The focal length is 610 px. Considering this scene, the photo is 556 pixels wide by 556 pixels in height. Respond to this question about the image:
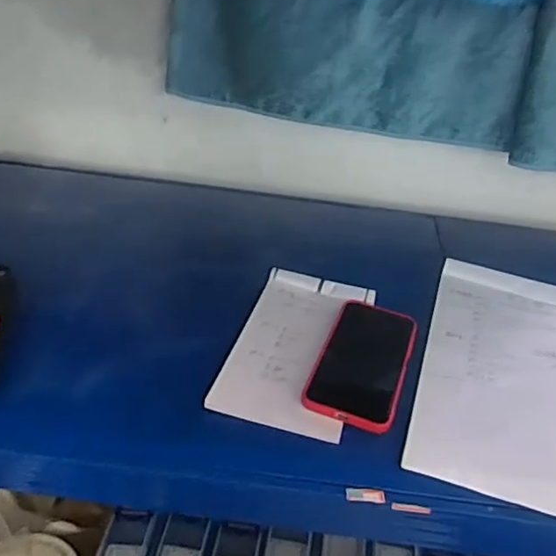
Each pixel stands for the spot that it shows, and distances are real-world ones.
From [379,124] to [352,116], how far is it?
38mm

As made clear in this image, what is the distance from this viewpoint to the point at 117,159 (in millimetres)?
956

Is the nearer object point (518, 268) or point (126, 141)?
point (518, 268)

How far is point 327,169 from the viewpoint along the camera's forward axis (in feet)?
3.173

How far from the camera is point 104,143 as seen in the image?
945 mm

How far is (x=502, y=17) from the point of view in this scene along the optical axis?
741 millimetres

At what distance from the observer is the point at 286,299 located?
662 mm

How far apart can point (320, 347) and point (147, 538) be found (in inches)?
14.11

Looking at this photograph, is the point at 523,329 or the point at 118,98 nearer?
the point at 523,329

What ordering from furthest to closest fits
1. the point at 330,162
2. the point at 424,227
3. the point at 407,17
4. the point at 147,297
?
the point at 330,162
the point at 424,227
the point at 407,17
the point at 147,297

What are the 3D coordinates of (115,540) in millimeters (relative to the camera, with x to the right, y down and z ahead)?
(-197, 319, 757)

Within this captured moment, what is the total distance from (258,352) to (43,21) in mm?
588

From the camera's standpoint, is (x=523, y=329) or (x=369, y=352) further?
(x=369, y=352)

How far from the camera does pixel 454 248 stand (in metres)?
0.821

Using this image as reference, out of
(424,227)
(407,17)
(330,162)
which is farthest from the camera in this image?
(330,162)

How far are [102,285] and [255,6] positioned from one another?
0.398 m

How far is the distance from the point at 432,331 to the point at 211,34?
493 mm

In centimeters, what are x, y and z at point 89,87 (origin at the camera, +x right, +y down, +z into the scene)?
(-27.7, -28.1, 89.9)

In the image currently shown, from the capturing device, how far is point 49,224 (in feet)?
2.515

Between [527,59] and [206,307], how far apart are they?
51.3cm

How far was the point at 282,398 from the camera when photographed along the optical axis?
1.761ft

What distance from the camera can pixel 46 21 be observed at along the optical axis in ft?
2.785

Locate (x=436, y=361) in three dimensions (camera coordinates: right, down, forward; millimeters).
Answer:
(154, 81, 592)
